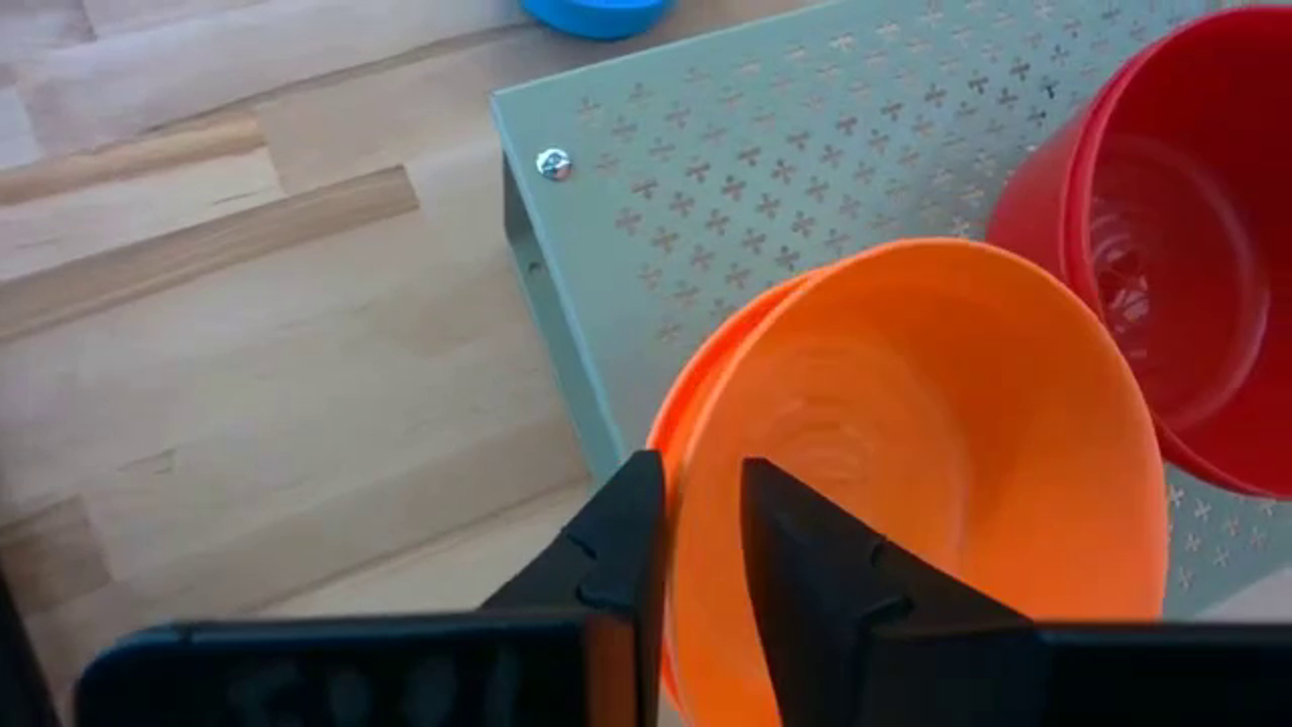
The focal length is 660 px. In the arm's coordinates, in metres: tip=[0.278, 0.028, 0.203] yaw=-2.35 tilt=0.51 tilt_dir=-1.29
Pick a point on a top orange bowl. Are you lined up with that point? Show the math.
Top orange bowl: at (925, 382)
Going straight down, the gripper lands at: (561, 448)
Gap right in the image: about 0.061 m
Gap up in the image: about 0.019 m
Image right, in the arm's axes = (cos(yaw), sin(yaw)) = (cos(-2.35), sin(-2.35)) = (-0.703, -0.711)
Image up, in the arm's axes = (-sin(yaw), cos(yaw)) = (0.711, -0.703)
Move = gap right * image right + gap up * image up = 0.061 * (-0.703, -0.711) + 0.019 * (0.711, -0.703) = (-0.029, -0.057) m
Target = tip + move = (0.278, 0.028) + (-0.029, -0.057) = (0.249, -0.029) m
Distance to move = sqrt((-0.029)^2 + (-0.057)^2) = 0.064 m
Lined up (within 0.02 m)? 0.064 >= 0.02, so no
